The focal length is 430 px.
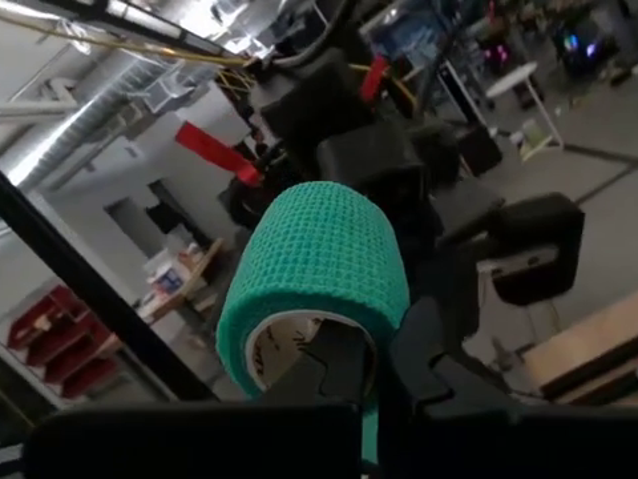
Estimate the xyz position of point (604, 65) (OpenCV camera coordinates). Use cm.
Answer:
(256.7, -156.1, 382.1)

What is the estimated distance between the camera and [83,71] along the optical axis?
12.939ft

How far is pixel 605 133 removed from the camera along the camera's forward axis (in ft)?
9.96

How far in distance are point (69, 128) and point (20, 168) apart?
59.9cm

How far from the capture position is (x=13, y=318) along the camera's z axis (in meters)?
4.32

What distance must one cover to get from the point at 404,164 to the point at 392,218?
37mm

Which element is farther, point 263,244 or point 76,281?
point 76,281

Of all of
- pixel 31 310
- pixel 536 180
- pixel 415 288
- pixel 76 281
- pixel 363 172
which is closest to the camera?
pixel 363 172

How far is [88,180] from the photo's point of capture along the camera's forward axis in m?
4.70

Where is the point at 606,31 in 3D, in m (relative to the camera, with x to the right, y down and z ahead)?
(2.533, -1.831, 3.735)

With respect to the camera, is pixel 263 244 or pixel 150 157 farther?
pixel 150 157

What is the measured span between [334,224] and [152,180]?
5.14 metres

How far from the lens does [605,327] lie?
2.507 ft

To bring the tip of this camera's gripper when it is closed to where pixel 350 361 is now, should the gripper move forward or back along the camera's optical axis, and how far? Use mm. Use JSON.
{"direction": "back", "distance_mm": 39}

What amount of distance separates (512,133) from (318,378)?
4.10 m

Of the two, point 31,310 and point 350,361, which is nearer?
point 350,361

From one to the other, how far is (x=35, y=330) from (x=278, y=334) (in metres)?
5.26

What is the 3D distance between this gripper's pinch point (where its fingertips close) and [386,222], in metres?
0.03

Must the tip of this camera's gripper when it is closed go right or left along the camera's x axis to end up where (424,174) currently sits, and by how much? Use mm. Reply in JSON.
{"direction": "right", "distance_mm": 41}

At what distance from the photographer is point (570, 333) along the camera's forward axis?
0.81 m

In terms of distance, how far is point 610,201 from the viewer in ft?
7.84

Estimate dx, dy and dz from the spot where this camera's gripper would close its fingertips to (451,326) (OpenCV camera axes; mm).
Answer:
(51, 21, 90)

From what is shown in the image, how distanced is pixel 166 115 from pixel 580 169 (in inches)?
161.27

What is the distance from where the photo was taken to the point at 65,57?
3.62 m

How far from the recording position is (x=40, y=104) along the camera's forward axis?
3.61 metres

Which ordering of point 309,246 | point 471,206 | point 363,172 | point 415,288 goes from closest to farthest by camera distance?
1. point 309,246
2. point 363,172
3. point 415,288
4. point 471,206

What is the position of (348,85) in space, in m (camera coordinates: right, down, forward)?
(0.017, -0.087, 0.244)
